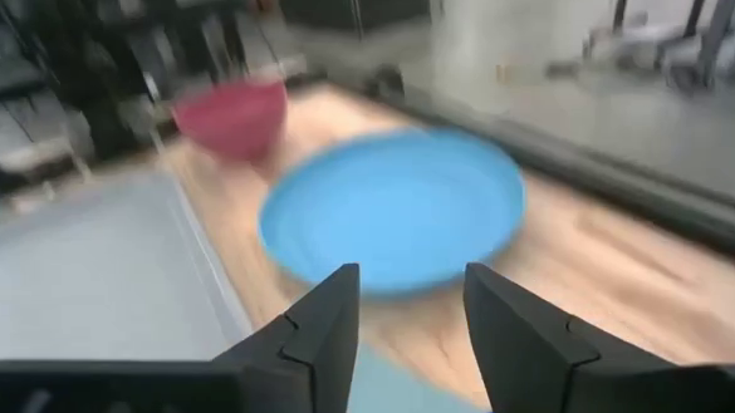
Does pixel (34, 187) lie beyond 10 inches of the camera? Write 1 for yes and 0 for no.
1
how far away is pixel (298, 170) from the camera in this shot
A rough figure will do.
Approximately 18 inches.
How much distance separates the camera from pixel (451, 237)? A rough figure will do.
Approximately 14 inches.
